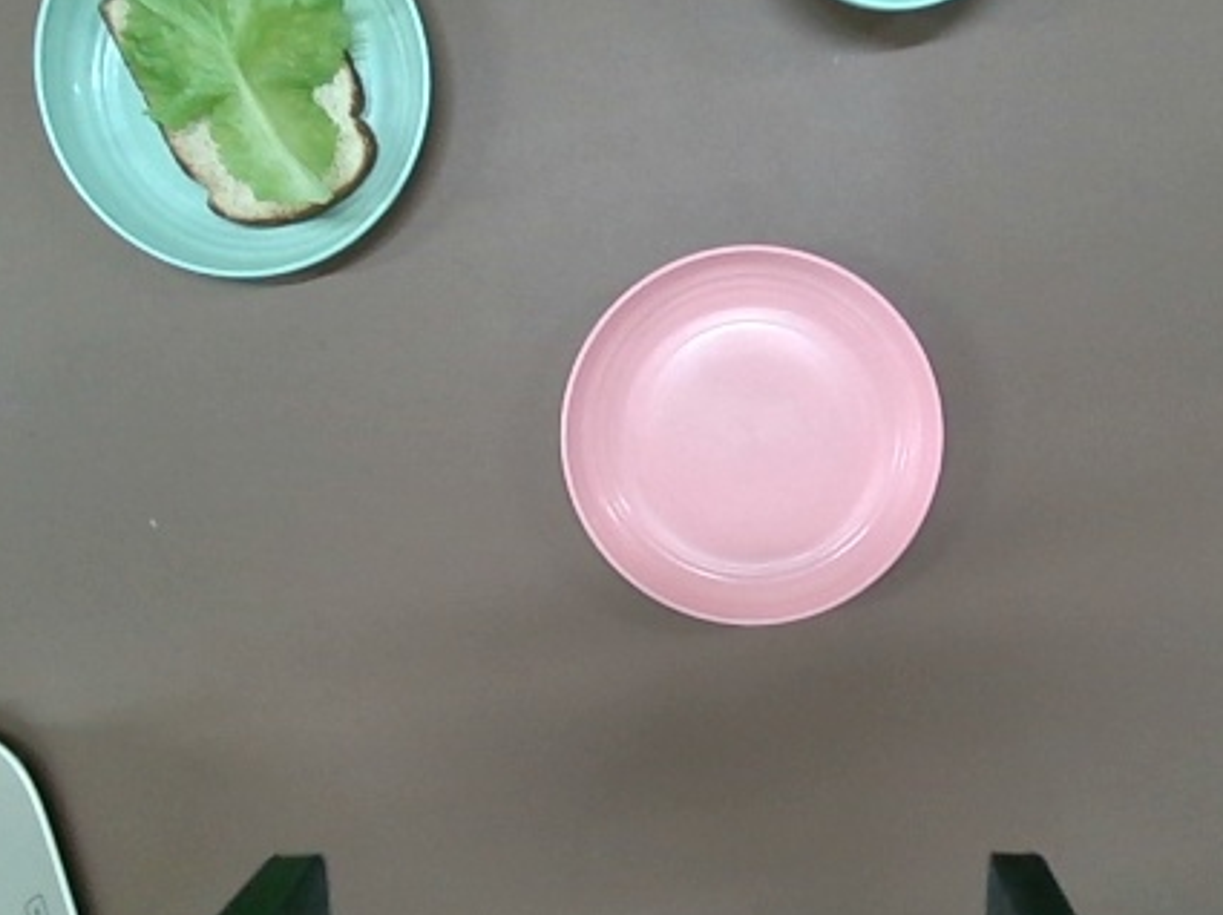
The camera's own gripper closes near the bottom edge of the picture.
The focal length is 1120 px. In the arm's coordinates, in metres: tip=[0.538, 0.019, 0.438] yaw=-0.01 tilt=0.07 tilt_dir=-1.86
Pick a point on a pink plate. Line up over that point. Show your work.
Pink plate: pixel (755, 433)
Spot straight below the gripper: (728, 447)
Offset right in the picture ≈ 0.014 m
Offset up in the picture ≈ 0.007 m
Picture right, in the arm's axes = (cos(yaw), sin(yaw)) = (cos(-0.01), sin(-0.01)) = (1.000, -0.010)
Picture up, in the arm's axes = (-sin(yaw), cos(yaw)) = (0.010, 1.000)
Move = offset right * picture right + offset up * picture up = 0.014 * (1.000, -0.010) + 0.007 * (0.010, 1.000) = (0.014, 0.007) m
Target = tip + move = (0.538, 0.019) + (0.014, 0.007) = (0.552, 0.026) m
Length of the move = sqrt(0.014^2 + 0.007^2) = 0.016 m
Already lined up (within 0.02 m)? 0.016 < 0.02, so yes
